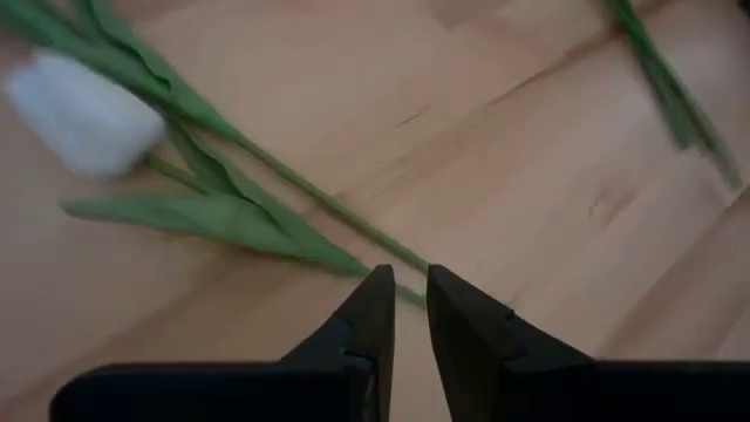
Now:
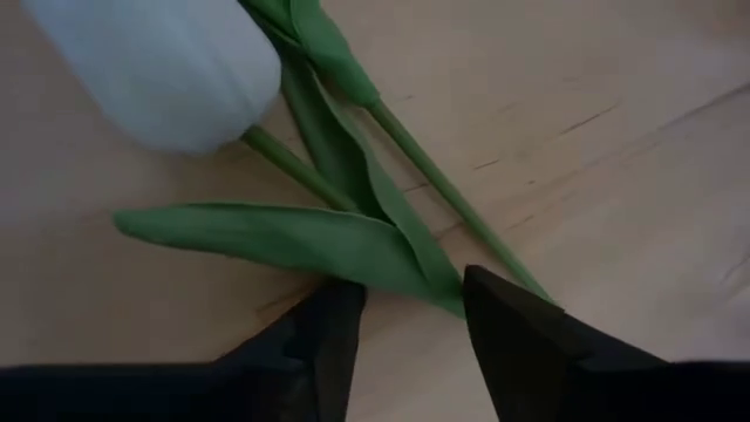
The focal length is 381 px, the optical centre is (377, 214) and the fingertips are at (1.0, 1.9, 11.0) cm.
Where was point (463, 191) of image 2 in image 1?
[315, 183]
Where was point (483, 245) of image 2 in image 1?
[344, 220]
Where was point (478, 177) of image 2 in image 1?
[328, 173]
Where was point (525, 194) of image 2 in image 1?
[372, 174]
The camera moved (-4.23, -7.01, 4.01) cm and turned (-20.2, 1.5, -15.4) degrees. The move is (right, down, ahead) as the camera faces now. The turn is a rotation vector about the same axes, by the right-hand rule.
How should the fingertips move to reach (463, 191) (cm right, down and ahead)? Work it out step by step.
Same point in image 1: (315, 183)
Lens distortion: small
Corrected for the turn = (315, 183) rotated by (20.2, -1.5, 15.4) degrees = (329, 19)
Disparity in y = 19 - 191 = -172 px
Pixels from centre = 19 - 214 = -195 px
Depth = (focal length * move down - pixels from centre * move ahead) / disparity = (381 * (-7.01) - (-195) * 4.01) / (-172) = (-2670.81 - (-781.95)) / (-172) = -1888.86 / (-172) = 11.0 cm
Right of the camera = (x - centre x) * depth / focal length = (463 - 377) * 11.0 / 381 = 2.5 cm
Down from the camera = (y - centre y) * depth / focal length = (191 - 214) * 11.0 / 381 = -0.7 cm
From the fingertips = (right, down, depth) - fingertips = (2.5, -0.7, 11.0) - (1.0, 1.9, 11.0) = (1.5, -2.6, 0.0) cm
Between the fingers? no
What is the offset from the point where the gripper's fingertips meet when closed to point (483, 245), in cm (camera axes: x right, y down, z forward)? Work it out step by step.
Same point in image 1: (344, 220)
Lens distortion: small
Corrected for the turn = (344, 220) rotated by (20.2, -1.5, 15.4) degrees = (350, 71)
Disparity in y = 71 - 245 = -174 px
Pixels from centre = 71 - 214 = -143 px
Depth = (focal length * move down - pixels from centre * move ahead) / disparity = (381 * (-7.01) - (-143) * 4.01) / (-174) = (-2670.81 - (-573.43)) / (-174) = -2097.38 / (-174) = 12.1 cm
Right of the camera = (x - centre x) * depth / focal length = (483 - 377) * 12.1 / 381 = 3.4 cm
Down from the camera = (y - centre y) * depth / focal length = (245 - 214) * 12.1 / 381 = 1.0 cm
From the fingertips = (right, down, depth) - fingertips = (3.4, 1.0, 12.1) - (1.0, 1.9, 11.0) = (2.4, -0.9, 1.1) cm
Between the fingers? maybe
